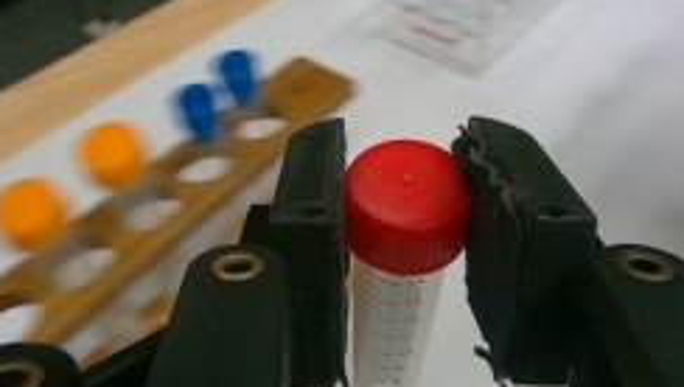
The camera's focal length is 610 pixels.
<question>Guess how far the red-capped tube near (399, 290) is from the lens. (in inches) Roughly is fine. Digits only.</question>
<answer>4</answer>
<question>please estimate depth for the spot at pixel (458, 54)
(in inches) Roughly is fine. Digits only.</question>
<answer>16</answer>
<question>How much depth separates the spot at pixel (346, 220) from the spot at pixel (119, 309), in inches? Roughly is fine. Digits only.</question>
<answer>6</answer>
<question>Which is further into the scene, the spot at pixel (228, 279) or the spot at pixel (508, 96)?</question>
<answer>spot at pixel (508, 96)</answer>
<question>Distance of the spot at pixel (1, 166) from the lens, in inches? Roughly is fine. Digits only.</question>
<answer>15</answer>
<question>What's the distance between the spot at pixel (346, 220) and the spot at pixel (508, 96), in inches? Roughly is fine. Digits only.</question>
<answer>13</answer>
